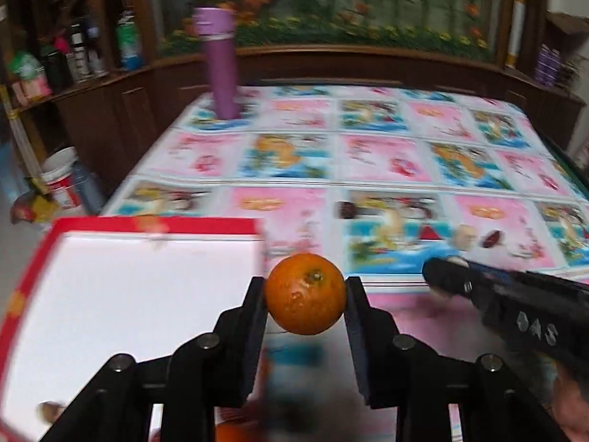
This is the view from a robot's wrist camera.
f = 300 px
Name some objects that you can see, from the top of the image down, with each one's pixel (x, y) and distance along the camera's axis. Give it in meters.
1. purple tumbler: [215, 27], 0.419 m
2. green bottle: [128, 38], 1.049 m
3. white bucket: [57, 174], 1.294 m

